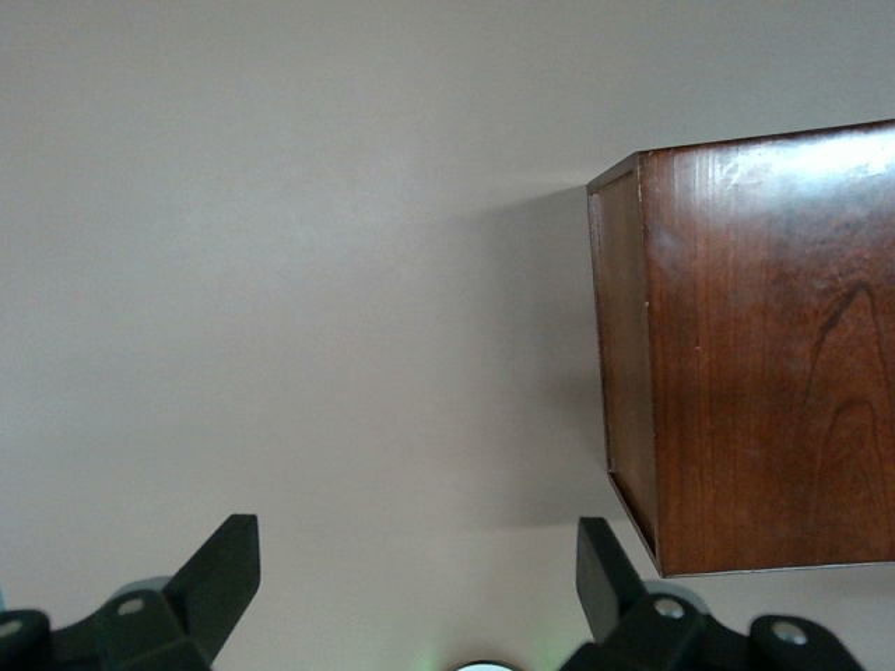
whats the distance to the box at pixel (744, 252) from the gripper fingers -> 35.5 cm.
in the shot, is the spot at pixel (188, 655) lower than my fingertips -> Yes.
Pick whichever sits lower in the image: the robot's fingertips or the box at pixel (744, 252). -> The robot's fingertips.
